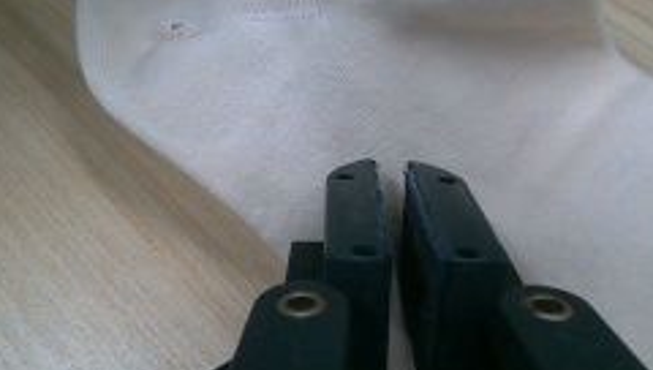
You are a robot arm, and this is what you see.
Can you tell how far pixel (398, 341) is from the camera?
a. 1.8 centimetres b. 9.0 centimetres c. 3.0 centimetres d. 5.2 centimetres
b
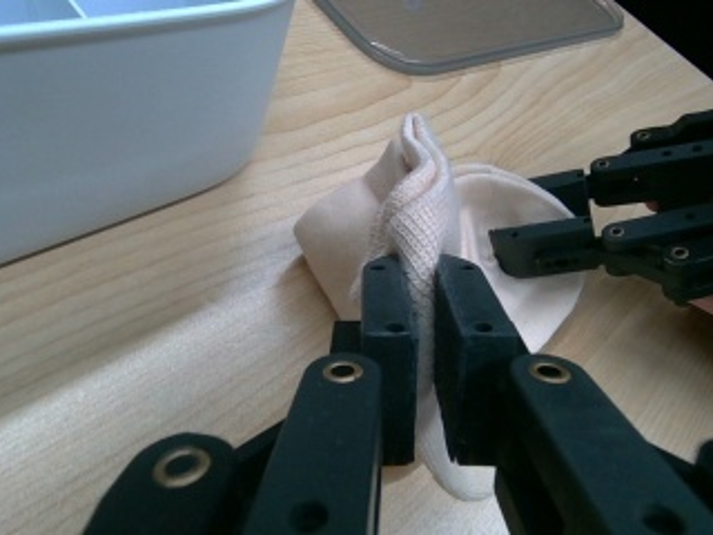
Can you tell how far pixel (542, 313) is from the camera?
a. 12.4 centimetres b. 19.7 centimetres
b
